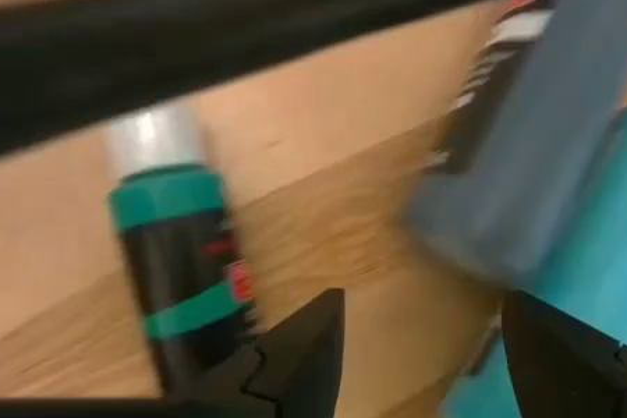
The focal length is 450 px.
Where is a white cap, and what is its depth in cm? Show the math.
Position in the image: (153, 134)
Edge pixels: (148, 109), (159, 167)
Apparent size = sqrt((159 - 148)^2 + (167 - 109)^2) = 59 px
Real size ≈ 1.7 cm
Distance = focal length * real size / apparent size = 450 * 1.7 / 59 = 13.0 cm
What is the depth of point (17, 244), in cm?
14.3
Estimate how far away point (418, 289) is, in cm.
17.3
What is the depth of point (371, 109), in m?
0.17
